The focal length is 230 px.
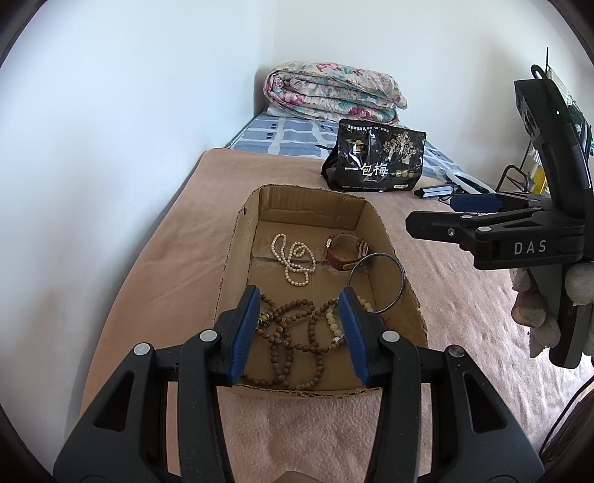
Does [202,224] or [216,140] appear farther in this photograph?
[216,140]

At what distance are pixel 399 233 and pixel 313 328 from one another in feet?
0.81

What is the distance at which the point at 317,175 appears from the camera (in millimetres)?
502

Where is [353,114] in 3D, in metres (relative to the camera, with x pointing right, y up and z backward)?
(0.289, 0.612, -1.043)

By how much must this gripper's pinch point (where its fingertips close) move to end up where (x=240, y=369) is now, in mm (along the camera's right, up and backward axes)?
(-21, -14, 60)

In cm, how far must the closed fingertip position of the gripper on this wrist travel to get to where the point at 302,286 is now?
13.7

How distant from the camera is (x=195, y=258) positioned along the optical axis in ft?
0.92

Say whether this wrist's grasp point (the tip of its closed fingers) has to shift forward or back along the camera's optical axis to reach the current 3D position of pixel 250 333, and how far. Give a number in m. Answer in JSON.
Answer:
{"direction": "back", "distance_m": 0.040}

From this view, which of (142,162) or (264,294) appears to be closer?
(264,294)

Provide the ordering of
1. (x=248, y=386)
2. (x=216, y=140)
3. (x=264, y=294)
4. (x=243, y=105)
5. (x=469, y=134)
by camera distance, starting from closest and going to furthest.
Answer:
(x=248, y=386), (x=264, y=294), (x=216, y=140), (x=243, y=105), (x=469, y=134)

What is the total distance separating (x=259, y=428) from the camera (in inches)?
5.65

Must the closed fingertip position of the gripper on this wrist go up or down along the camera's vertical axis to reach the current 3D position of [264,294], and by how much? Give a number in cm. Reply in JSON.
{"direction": "down", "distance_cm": 3.1}

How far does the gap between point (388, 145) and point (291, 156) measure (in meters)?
0.24

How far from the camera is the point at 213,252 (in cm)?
29.2

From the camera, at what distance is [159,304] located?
0.22 meters

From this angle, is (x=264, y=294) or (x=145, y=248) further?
(x=145, y=248)

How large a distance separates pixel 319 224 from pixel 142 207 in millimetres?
282

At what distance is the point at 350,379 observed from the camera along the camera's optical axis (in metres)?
0.18

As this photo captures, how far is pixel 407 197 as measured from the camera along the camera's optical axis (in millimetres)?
487

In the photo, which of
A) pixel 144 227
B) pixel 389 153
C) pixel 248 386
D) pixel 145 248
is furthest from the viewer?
pixel 389 153

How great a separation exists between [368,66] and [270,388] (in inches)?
68.60

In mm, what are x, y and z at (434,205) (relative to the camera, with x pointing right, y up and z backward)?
(328, 68, -477)

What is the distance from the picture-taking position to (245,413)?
15.2 cm

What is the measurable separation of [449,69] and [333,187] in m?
1.73

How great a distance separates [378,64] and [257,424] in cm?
180.8

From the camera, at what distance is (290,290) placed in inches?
10.15

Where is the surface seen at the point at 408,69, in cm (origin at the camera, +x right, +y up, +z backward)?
(79.7, 118.8, -119.1)
